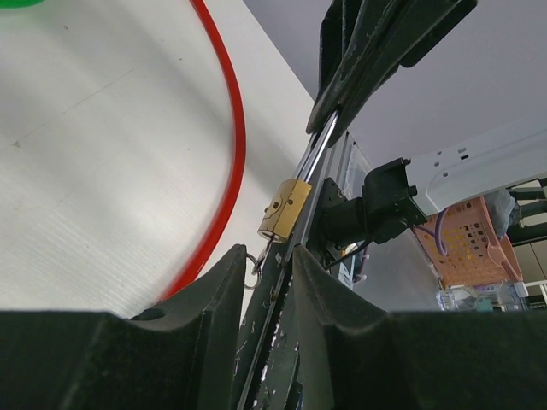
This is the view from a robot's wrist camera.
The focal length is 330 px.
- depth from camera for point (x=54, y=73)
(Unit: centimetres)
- about 26.5 cm
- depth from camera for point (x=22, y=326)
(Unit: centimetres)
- about 3.3 cm
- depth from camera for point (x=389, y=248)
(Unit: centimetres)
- about 68.6 cm
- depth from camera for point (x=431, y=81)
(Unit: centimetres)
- about 63.3 cm
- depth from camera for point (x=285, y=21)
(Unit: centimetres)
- about 61.9 cm
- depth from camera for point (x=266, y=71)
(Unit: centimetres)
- about 54.6 cm
